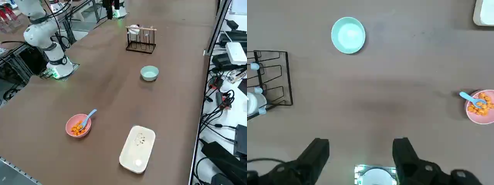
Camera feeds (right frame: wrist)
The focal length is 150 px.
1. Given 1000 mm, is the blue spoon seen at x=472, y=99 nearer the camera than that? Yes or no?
yes
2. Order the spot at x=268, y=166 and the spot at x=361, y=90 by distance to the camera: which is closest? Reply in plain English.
That would be the spot at x=361, y=90.
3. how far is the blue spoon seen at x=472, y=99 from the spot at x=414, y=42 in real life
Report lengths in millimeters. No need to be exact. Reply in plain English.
Estimated: 292 mm.
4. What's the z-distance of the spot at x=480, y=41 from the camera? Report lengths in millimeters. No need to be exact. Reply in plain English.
Around 529 mm.
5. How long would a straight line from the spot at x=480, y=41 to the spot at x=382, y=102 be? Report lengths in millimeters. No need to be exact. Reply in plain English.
Estimated: 421 mm.
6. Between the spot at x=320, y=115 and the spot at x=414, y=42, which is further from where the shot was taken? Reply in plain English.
That's the spot at x=320, y=115.
